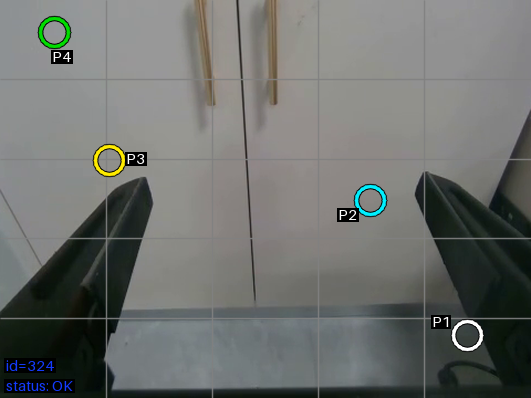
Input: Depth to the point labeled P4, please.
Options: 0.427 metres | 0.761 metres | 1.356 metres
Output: 0.427 metres
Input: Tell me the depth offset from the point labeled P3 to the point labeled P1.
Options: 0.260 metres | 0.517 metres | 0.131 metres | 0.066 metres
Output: 0.260 metres
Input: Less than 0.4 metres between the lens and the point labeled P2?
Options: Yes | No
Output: No
